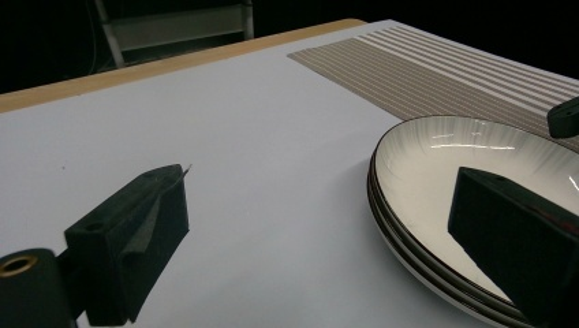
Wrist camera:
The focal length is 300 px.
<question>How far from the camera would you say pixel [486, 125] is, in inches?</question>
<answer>10.4</answer>
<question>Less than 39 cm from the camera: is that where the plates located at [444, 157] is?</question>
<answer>yes</answer>
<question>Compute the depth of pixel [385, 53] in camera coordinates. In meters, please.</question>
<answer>0.483</answer>
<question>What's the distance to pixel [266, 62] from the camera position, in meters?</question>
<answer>0.446</answer>
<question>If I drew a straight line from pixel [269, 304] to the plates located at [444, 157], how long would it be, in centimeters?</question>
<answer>19.8</answer>
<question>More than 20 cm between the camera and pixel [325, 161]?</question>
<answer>yes</answer>
